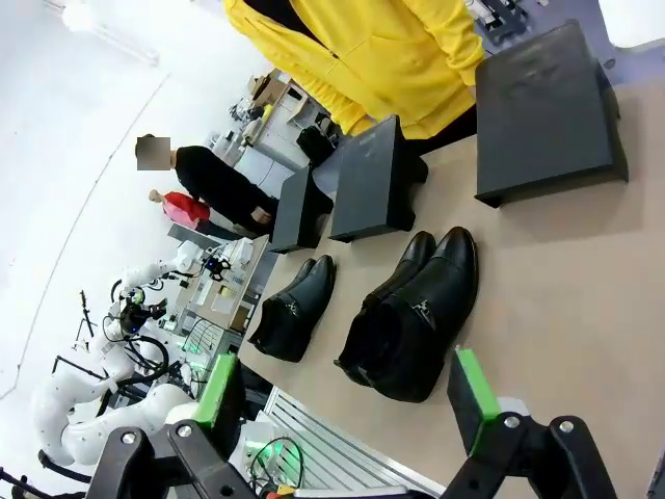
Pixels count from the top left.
Q: I'd like the distance from the camera to point (568, 238).
[A] 0.41 m
[B] 0.14 m
[C] 0.24 m
A: A
Q: How far into the scene is point (144, 19), counting from the camera?
[A] 12.47 m
[B] 7.53 m
[C] 4.55 m
A: C
Q: Compute the norm of the vector from point (194, 362) to point (629, 174).
[A] 4.18 m
[B] 2.20 m
A: B
Q: Judge whether point (113, 168) lies more than 2 m away from the camera.
[A] No
[B] Yes
A: B
Q: Find the distance between point (548, 341) and point (113, 168).
[A] 5.82 m
[B] 2.83 m
A: A
Q: Can you tell how far point (629, 174) is from the camera?
[A] 0.06 m
[B] 0.19 m
[C] 0.36 m
[D] 0.11 m
A: C
Q: Camera-to-point (194, 362) range?
[A] 3.70 m
[B] 2.06 m
A: B
Q: How far off is point (548, 341) from whoever took this picture?
[A] 1.78 m
[B] 0.38 m
[C] 0.82 m
[D] 0.17 m
A: B
